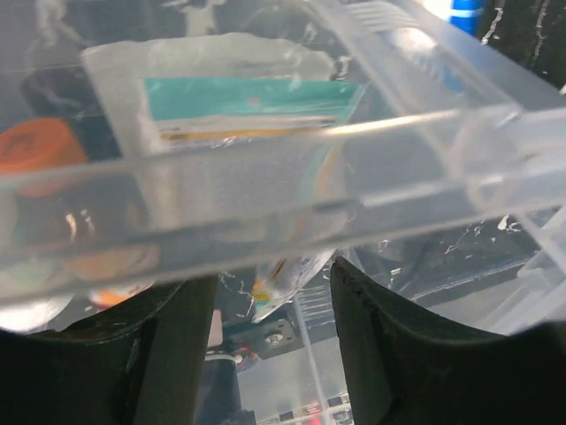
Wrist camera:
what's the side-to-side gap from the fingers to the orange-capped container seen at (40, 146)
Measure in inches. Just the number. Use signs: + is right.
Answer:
-3.3
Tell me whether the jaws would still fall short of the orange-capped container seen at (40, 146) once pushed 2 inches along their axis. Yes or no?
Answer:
no
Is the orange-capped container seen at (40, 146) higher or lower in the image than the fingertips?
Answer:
higher
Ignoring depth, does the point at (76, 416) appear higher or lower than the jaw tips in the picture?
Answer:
lower
